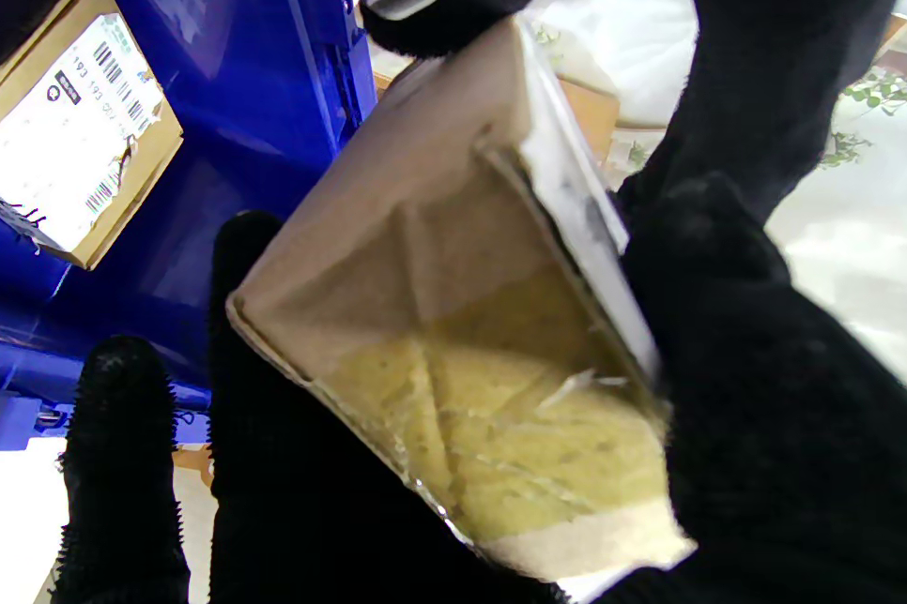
Give me the depth of the white shipping label at <49, 162>. Reply in plain English. Answer: I'd estimate 24.2 cm.
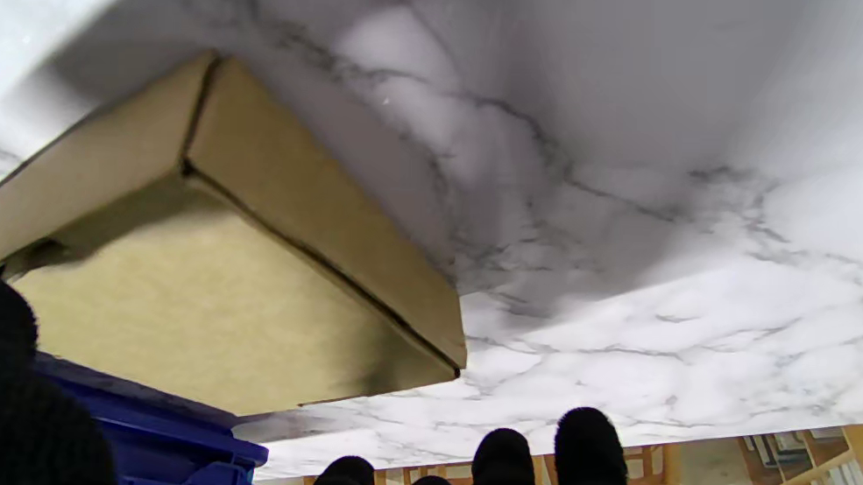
Give me the depth of the cardboard at <221, 279>. Reply in plain English. Answer: I'd estimate 10.4 cm.
